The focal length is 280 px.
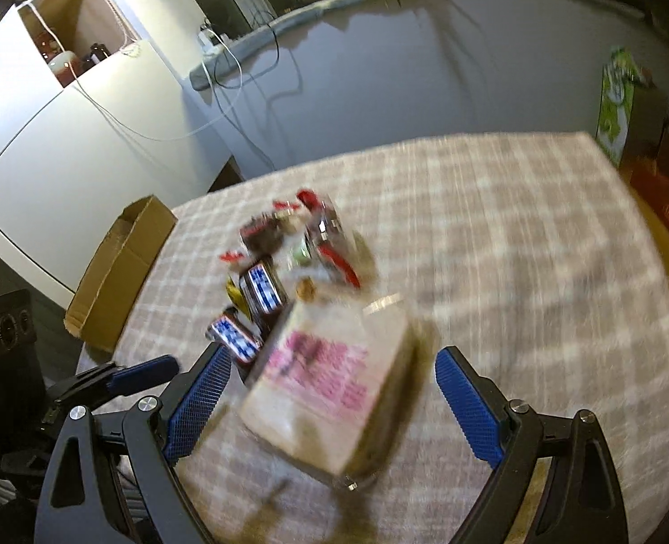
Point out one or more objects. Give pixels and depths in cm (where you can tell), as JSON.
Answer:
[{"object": "cardboard box", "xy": [119, 271], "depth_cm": 30.6}, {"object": "white cabinet", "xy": [83, 136]}, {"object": "green-white pack", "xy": [617, 105]}]

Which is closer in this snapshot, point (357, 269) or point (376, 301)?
point (376, 301)

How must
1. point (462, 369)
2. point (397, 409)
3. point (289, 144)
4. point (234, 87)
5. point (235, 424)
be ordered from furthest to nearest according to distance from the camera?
point (289, 144)
point (234, 87)
point (235, 424)
point (397, 409)
point (462, 369)

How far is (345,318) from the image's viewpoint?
0.16m

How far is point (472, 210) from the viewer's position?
204 millimetres

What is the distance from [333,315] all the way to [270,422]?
0.247 feet

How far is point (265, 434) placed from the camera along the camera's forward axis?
136 millimetres

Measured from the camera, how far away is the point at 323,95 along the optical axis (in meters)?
0.60

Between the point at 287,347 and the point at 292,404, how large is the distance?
3.7cm

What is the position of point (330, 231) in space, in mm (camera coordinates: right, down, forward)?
(-3, -29, 196)

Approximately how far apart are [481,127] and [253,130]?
645 mm

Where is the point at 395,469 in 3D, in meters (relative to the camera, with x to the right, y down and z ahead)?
(0.035, 0.113, 0.126)

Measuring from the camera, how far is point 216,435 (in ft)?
0.58

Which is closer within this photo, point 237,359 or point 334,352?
point 334,352

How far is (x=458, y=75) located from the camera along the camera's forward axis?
474 millimetres

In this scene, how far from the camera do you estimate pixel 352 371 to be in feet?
0.46

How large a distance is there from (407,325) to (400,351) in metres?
0.01

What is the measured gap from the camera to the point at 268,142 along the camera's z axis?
0.76m
